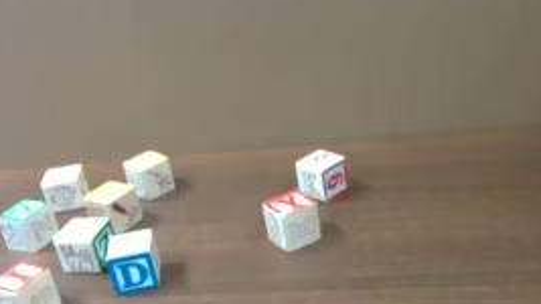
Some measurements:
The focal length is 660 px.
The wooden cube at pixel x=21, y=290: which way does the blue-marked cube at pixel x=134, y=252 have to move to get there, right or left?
Left.
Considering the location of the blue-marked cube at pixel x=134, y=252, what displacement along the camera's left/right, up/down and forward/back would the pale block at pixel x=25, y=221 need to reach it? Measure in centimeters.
10.4 cm to the right / 1.4 cm down / 6.2 cm back.
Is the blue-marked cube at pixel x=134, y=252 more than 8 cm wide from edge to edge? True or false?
False.
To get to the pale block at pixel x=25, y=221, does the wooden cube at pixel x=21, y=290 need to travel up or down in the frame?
Up.
